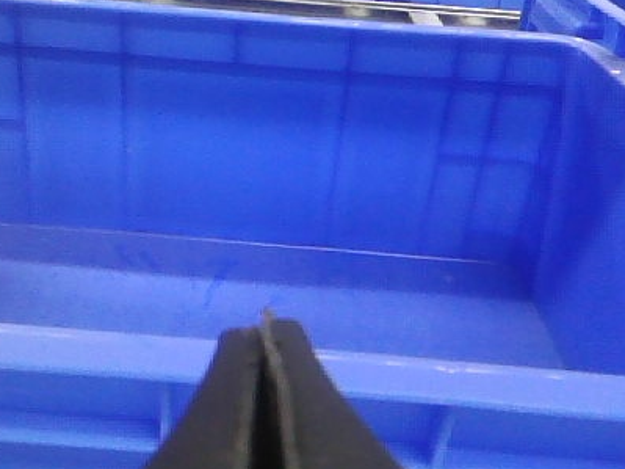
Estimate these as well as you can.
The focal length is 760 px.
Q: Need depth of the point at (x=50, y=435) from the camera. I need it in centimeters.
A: Approx. 19.4 centimeters
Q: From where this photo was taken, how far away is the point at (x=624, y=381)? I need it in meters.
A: Approx. 0.194 meters
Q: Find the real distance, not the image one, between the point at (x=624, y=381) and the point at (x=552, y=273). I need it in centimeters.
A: Approx. 28.4 centimeters
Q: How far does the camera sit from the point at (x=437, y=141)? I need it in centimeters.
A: Approx. 48.3 centimeters
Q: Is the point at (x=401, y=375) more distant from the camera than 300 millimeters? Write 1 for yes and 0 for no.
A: 0
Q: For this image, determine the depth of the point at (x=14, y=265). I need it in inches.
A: Approx. 18.5 inches
